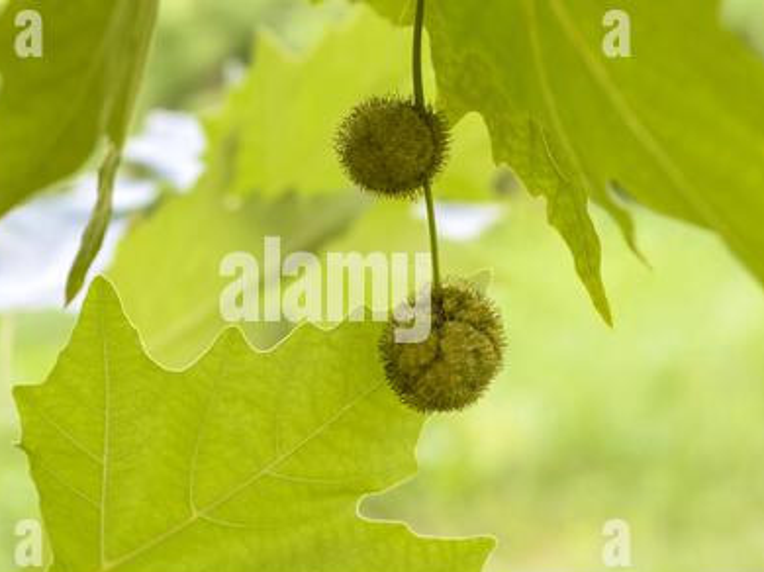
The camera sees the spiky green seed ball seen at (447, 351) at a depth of 49.2 centimetres.
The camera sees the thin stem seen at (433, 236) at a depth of 47.2 centimetres.
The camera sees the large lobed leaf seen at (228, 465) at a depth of 50.3 centimetres.
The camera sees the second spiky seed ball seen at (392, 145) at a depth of 49.2 centimetres.
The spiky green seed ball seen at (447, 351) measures 3.0 centimetres across.
